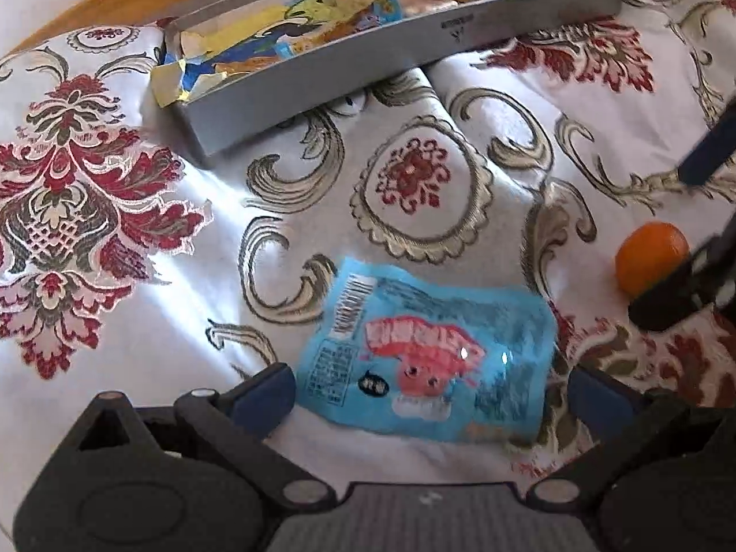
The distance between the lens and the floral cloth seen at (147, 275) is 6in.
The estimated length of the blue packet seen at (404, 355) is 4in.
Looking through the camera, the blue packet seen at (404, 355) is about 6in away.
